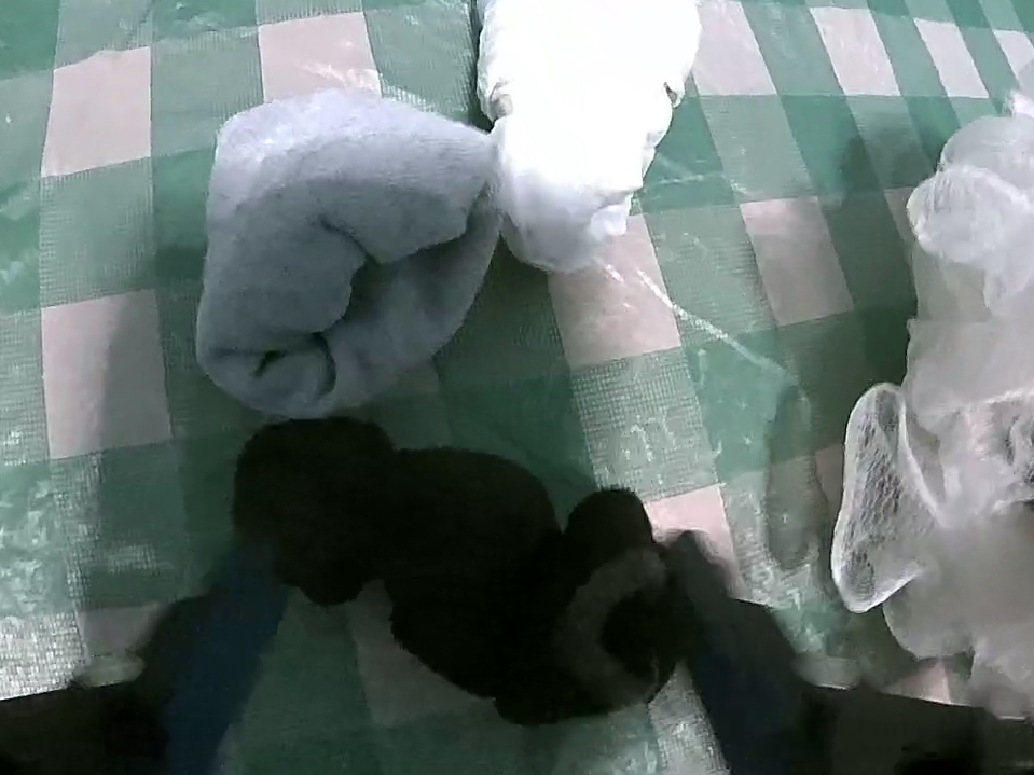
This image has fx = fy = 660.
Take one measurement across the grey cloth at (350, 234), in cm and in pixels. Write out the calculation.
Physical size ≈ 5.7 cm
Edge pixels: (336, 410), (363, 94)
Size in pixels = √((363 − 336)² + (410 − 94)²) = 317 px
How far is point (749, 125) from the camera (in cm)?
17.0
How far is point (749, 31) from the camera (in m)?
0.175
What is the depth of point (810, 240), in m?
0.165
